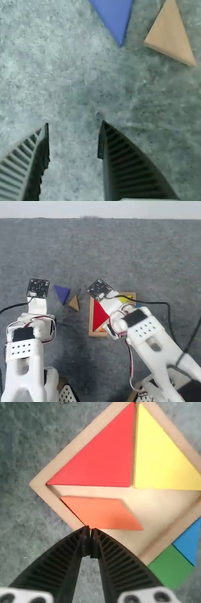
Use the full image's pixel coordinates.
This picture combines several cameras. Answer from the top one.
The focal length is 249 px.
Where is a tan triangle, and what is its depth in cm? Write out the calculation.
Position in the image: (172, 31)
Edge pixels: (143, 41), (184, 28)
Apparent size = √((184 - 143)² + (41 - 28)²) = 43 px
Physical size ≈ 2.4 cm
Distance from the camera = focal length · physical size / apparent size = 249 · 2.4 / 43 = 13.9 cm
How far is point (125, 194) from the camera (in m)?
0.08
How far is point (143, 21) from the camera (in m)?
0.15
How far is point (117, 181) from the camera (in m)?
0.09
